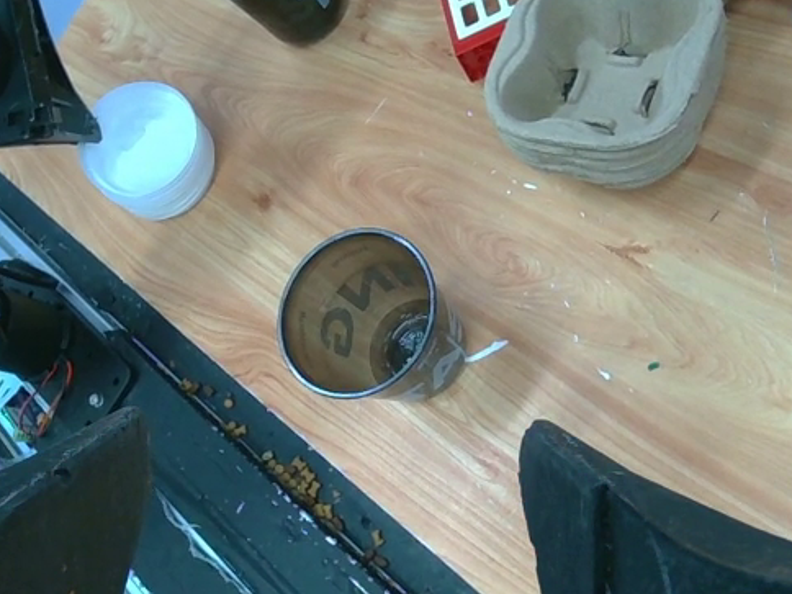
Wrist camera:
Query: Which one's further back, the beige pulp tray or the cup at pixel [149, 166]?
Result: cup
